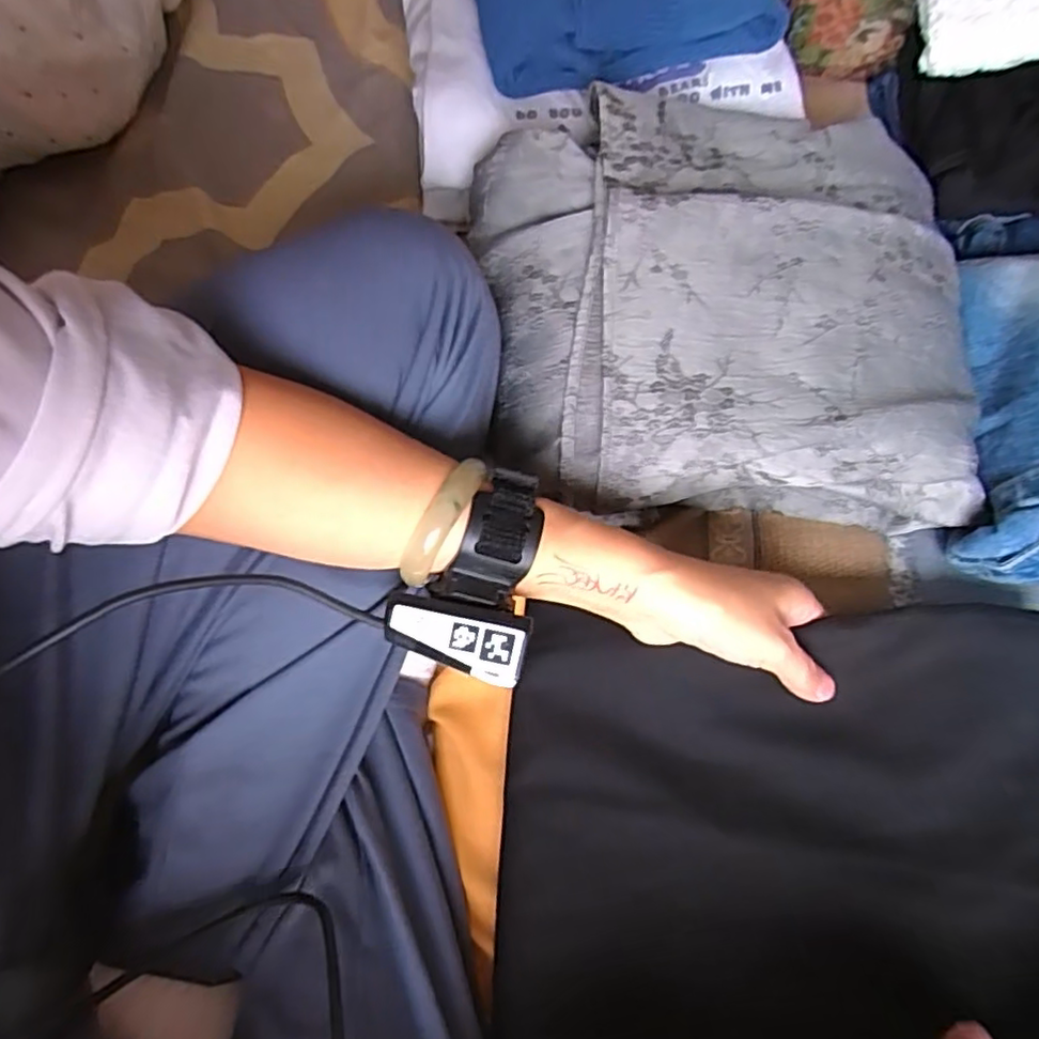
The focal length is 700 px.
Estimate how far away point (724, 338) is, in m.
0.372
